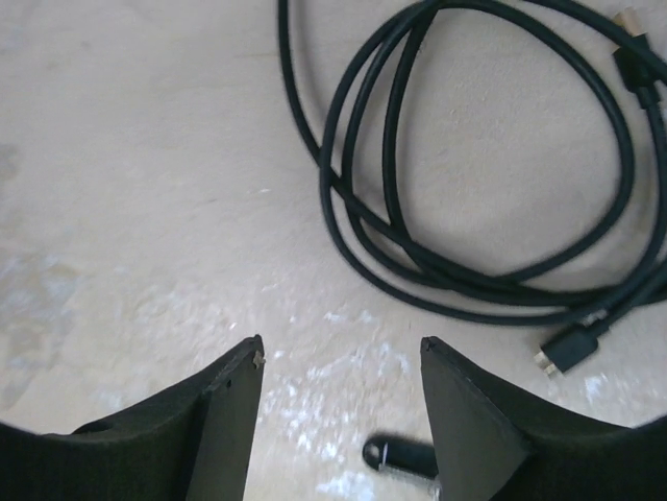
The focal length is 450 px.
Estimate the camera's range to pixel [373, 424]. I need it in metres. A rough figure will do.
0.23 m

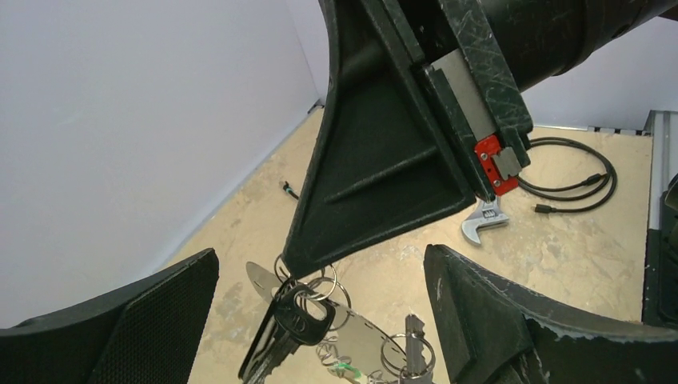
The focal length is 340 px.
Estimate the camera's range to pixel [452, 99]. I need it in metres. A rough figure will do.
0.11 m

